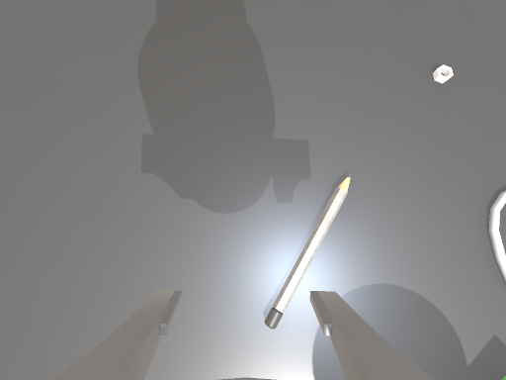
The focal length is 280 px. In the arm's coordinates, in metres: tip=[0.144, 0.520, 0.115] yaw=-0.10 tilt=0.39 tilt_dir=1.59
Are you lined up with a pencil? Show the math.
Pencil: at (306, 255)
Where the gripper would land: (251, 280)
Gap right in the image ≈ 0.032 m
Gap up in the image ≈ 0.014 m
Image right, in the arm's axes = (cos(yaw), sin(yaw)) = (cos(-0.10), sin(-0.10)) = (0.995, -0.100)
Image up, in the arm's axes = (-sin(yaw), cos(yaw)) = (0.100, 0.995)
Move = gap right × image right + gap up × image up = 0.032 × (0.995, -0.100) + 0.014 × (0.100, 0.995) = (0.033, 0.011) m
New position = tip + move = (0.144, 0.520) + (0.033, 0.011) = (0.177, 0.531) m
Distance to move = √(0.033² + 0.011²) = 0.035 m
Lined up (within 0.02 m)? 0.035 ≥ 0.02, so no
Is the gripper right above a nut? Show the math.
Nut: at (443, 70)
Where the gripper would land: (251, 280)
Gap right in the image ≈ 0.131 m
Gap up in the image ≈ 0.138 m
Image right, in the arm's axes = (cos(yaw), sin(yaw)) = (cos(-0.10), sin(-0.10)) = (0.995, -0.100)
Image up, in the arm's axes = (-sin(yaw), cos(yaw)) = (0.100, 0.995)
Move = gap right × image right + gap up × image up = 0.131 × (0.995, -0.100) + 0.138 × (0.100, 0.995) = (0.144, 0.124) m
New position = tip + move = (0.144, 0.520) + (0.144, 0.124) = (0.288, 0.644) m
Distance to move = √(0.144² + 0.124²) = 0.190 m
Lined up (within 0.02 m)? 0.190 ≥ 0.02, so no
